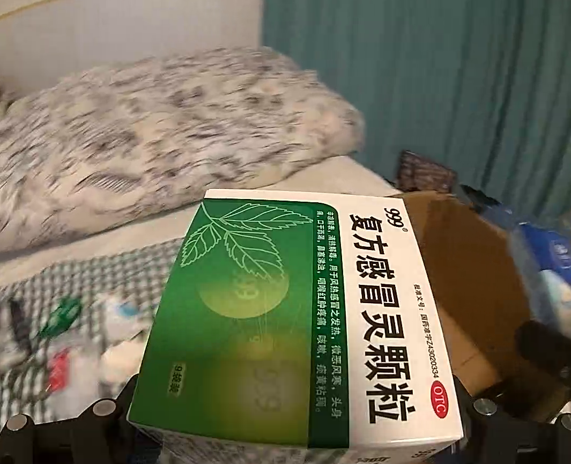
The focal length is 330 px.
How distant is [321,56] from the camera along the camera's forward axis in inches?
52.48

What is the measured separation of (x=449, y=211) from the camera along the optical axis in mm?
361

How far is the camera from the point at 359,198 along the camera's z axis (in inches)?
4.56

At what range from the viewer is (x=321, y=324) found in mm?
77

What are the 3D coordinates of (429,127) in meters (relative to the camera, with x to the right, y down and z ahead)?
(0.874, -0.650, 1.821)

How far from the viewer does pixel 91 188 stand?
492 mm

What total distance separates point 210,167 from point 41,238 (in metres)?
0.34

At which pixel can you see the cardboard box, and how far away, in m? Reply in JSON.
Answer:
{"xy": [467, 274], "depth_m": 0.353}

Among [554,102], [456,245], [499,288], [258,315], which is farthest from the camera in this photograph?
[554,102]

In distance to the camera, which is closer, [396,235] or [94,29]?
[396,235]

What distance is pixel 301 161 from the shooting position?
28.35 inches

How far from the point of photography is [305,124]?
73.3 cm

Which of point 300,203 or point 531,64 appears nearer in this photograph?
point 300,203

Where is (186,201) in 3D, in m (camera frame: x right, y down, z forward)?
(-0.185, -0.059, 0.600)

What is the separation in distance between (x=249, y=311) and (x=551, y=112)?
2213 mm

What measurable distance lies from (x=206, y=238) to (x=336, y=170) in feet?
2.31

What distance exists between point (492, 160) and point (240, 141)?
1997 mm

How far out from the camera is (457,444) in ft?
0.19
